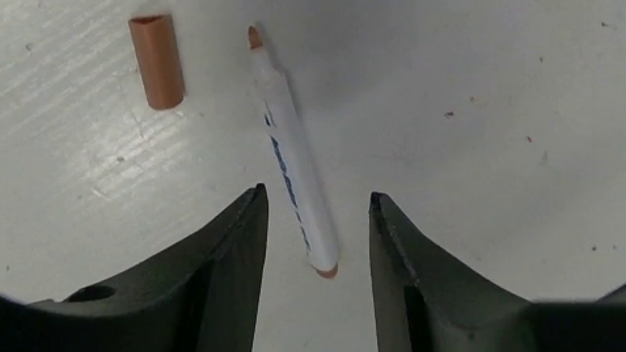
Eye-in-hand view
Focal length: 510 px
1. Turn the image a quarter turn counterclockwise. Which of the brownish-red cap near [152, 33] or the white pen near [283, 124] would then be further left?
the brownish-red cap
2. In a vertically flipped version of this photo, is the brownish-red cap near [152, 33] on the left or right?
left
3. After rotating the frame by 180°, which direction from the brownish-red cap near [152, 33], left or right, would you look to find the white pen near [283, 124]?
left
